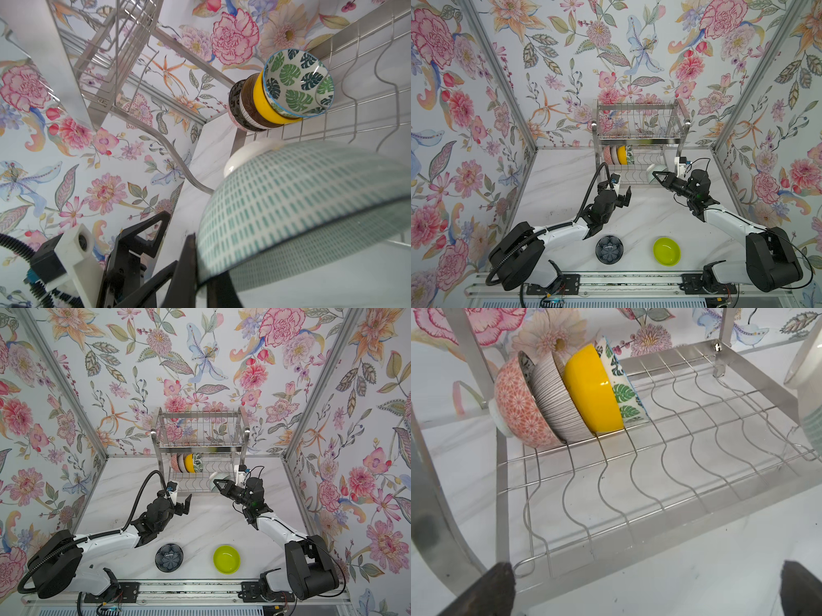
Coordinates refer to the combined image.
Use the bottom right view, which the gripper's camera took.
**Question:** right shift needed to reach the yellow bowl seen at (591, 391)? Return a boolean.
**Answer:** False

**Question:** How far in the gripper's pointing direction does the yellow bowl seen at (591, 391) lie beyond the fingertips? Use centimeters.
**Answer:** 22.7

